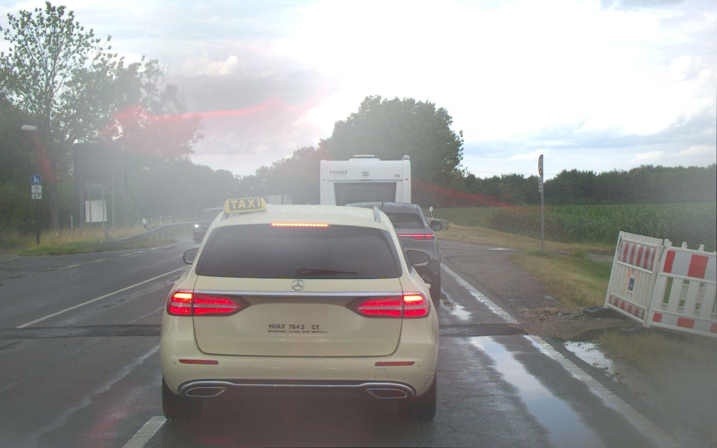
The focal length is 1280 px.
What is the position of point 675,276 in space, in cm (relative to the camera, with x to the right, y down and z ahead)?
(350, 62, 1404)

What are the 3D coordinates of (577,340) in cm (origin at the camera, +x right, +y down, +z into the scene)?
(250, 136, 1450)

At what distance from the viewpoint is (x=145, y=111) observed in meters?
66.3

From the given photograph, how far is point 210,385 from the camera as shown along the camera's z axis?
7.53 meters

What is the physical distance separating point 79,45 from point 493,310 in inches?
1929

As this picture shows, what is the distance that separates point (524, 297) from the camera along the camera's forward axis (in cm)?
2122

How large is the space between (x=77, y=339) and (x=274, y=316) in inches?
276

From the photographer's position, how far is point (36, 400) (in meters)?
9.71

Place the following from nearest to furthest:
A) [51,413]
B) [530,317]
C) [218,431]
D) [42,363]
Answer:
[218,431] → [51,413] → [42,363] → [530,317]

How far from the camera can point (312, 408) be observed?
7591mm

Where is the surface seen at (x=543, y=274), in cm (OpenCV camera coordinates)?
(414, 122, 2821)

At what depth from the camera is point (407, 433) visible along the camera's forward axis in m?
8.18

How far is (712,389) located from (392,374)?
366cm

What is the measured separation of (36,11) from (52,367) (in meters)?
57.6

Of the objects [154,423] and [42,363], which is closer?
[154,423]

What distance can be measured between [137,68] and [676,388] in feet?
232

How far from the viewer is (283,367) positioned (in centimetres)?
753

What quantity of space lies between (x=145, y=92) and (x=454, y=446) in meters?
71.9

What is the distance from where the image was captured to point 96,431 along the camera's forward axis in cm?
842

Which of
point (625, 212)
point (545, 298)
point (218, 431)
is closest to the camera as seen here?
point (218, 431)

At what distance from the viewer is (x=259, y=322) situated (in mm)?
7597

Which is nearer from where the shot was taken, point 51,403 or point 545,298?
point 51,403

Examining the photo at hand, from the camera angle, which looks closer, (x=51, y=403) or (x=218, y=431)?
(x=218, y=431)
